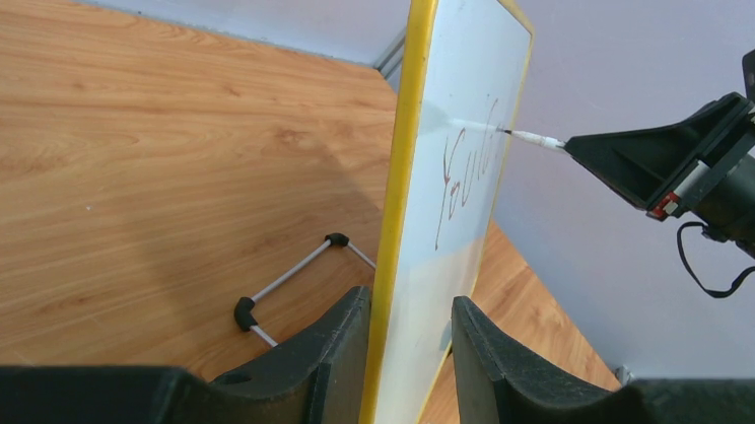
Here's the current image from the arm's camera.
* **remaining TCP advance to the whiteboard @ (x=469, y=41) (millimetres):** 75
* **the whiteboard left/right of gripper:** right
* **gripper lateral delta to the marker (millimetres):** 114 to the right
